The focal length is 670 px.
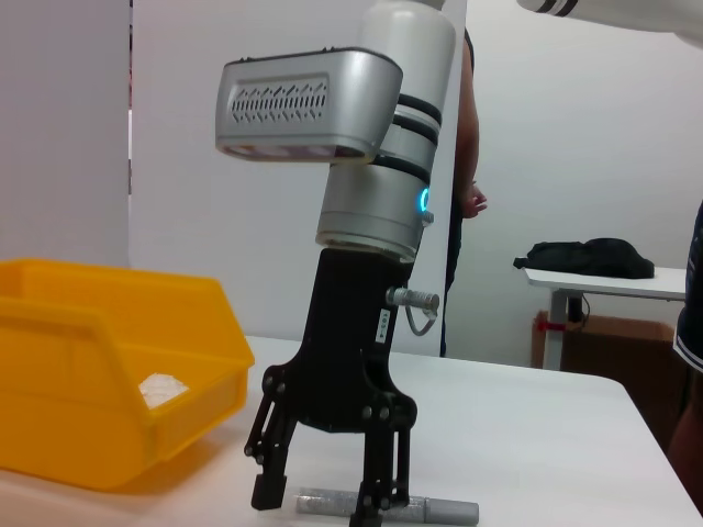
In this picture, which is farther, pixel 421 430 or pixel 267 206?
pixel 267 206

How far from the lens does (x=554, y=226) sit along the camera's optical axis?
2540mm

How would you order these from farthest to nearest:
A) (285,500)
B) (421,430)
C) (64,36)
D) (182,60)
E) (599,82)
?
1. (599,82)
2. (182,60)
3. (64,36)
4. (421,430)
5. (285,500)

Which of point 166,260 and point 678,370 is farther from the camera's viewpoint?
point 678,370

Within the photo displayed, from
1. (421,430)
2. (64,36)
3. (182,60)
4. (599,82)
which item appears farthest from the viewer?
(599,82)

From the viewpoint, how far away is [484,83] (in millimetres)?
2512

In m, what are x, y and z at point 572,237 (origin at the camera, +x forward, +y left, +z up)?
(2.535, -0.861, 0.109)

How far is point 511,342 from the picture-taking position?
2.62 meters

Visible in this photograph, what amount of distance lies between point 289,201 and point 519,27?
1958 mm

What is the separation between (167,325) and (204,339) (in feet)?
0.11

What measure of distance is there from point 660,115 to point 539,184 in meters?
0.48

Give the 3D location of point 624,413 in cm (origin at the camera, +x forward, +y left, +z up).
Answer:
(62.6, -25.9, -13.6)

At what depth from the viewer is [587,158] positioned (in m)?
2.49

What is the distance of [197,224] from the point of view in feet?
2.76

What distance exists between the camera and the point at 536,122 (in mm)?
2498

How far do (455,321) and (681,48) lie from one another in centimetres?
126.9

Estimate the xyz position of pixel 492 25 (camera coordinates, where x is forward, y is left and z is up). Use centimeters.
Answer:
(248.0, -54.5, 88.7)

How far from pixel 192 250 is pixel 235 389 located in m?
0.39

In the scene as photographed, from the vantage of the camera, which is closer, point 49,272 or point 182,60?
point 49,272

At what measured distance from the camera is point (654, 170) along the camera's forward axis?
8.094 feet

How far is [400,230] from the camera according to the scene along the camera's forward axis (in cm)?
34.9

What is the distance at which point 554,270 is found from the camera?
2043mm

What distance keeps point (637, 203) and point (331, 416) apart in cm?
241.9
